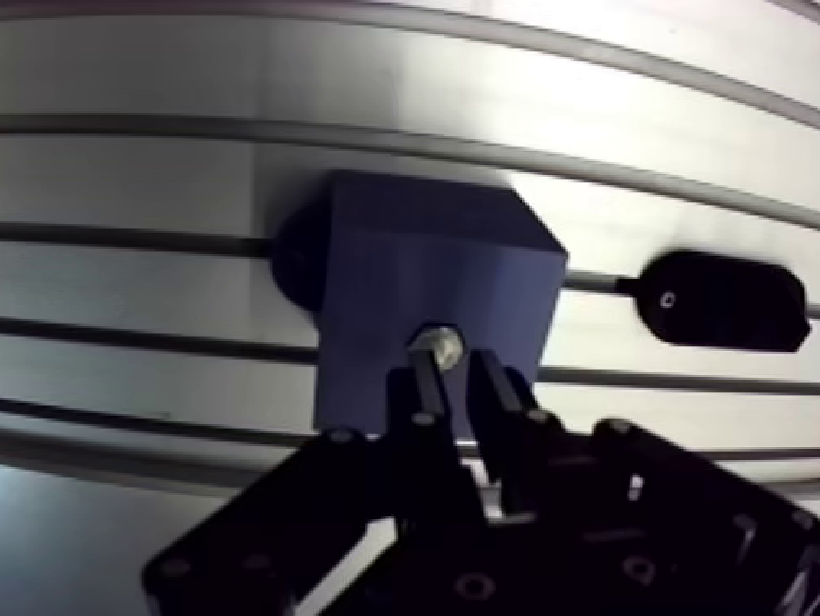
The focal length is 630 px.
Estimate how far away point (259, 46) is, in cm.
22.1
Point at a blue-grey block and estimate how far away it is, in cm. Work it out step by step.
Position in the image: (447, 256)
Endpoints: (324, 299), (552, 317)
Apparent size = sqrt((552 - 324)^2 + (317 - 299)^2) = 229 px
Physical size: about 7.4 cm
Distance = focal length * physical size / apparent size = 630 * 7.4 / 229 = 20.4 cm
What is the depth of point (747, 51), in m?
0.214
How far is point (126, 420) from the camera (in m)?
0.309
